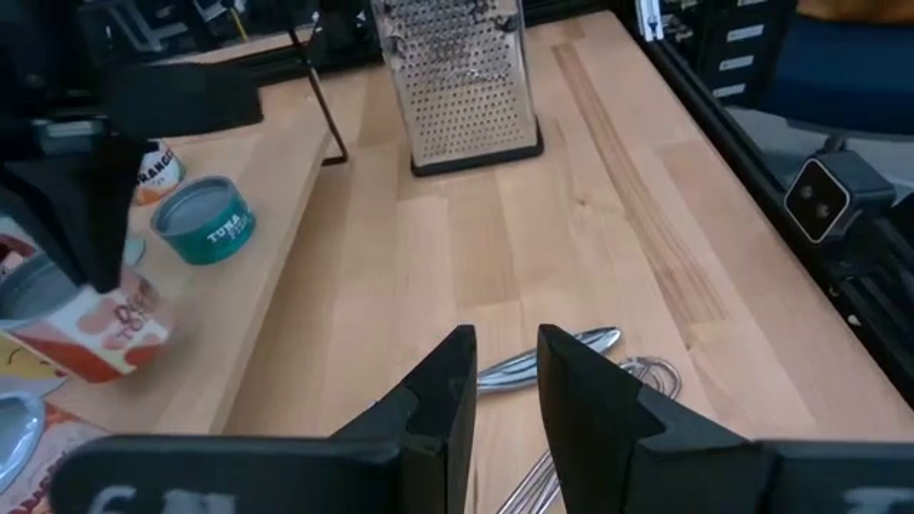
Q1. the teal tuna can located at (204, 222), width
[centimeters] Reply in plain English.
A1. The teal tuna can located at (204, 222) has a width of 5.8 cm.

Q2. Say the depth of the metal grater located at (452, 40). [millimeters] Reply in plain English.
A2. The metal grater located at (452, 40) is at a depth of 359 mm.

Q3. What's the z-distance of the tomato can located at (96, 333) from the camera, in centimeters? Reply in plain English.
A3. The tomato can located at (96, 333) appears at a camera distance of 24.4 cm.

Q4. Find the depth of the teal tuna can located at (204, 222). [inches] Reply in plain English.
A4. The depth of the teal tuna can located at (204, 222) is 13.1 in.

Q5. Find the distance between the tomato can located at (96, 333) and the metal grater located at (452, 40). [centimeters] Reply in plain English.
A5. The metal grater located at (452, 40) lies at a distance from the tomato can located at (96, 333) of about 30.5 cm.

